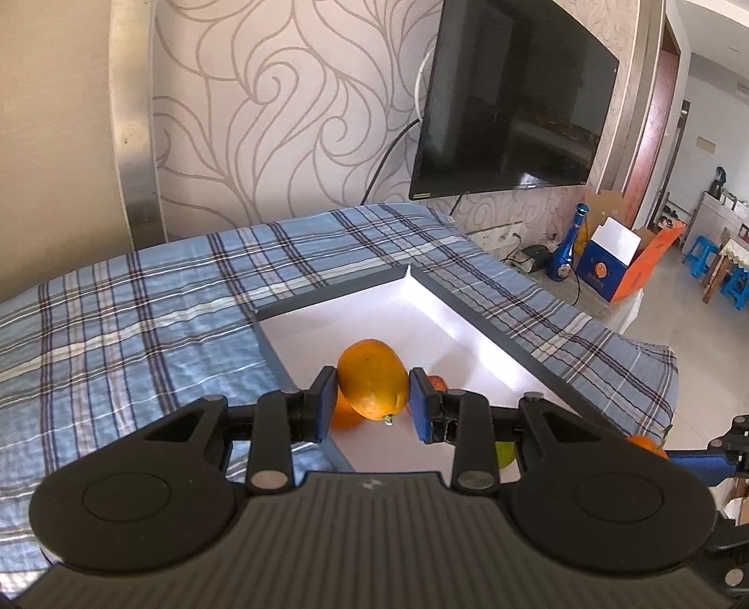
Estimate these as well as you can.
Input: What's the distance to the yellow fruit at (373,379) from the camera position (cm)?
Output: 13.8
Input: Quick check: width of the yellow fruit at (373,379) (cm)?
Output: 2.7
